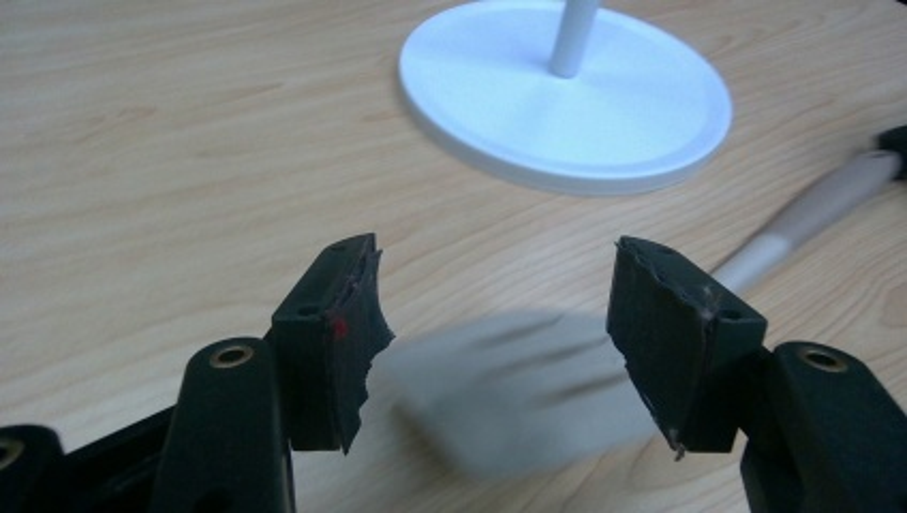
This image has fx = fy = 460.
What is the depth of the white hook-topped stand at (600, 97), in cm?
28.5
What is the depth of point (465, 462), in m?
0.15
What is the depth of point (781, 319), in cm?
19.8
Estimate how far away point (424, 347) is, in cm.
18.0
